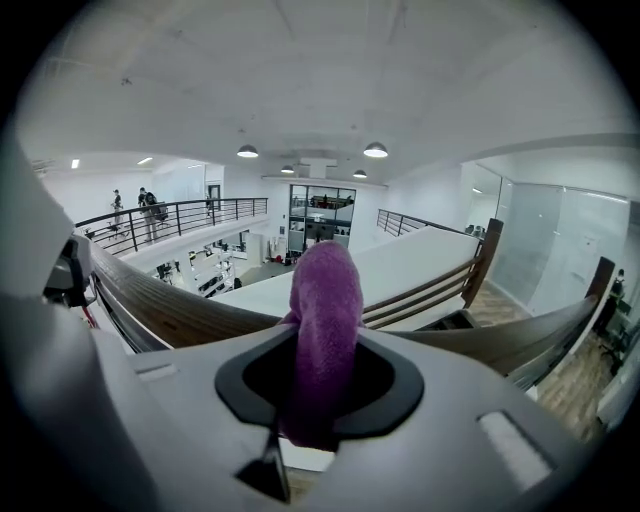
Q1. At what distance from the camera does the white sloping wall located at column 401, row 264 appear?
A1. About 156.7 cm.

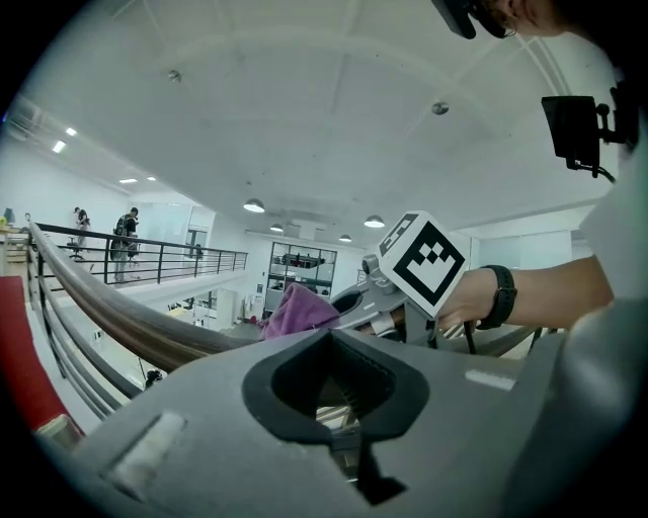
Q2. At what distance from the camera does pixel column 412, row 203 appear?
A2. About 380.1 cm.

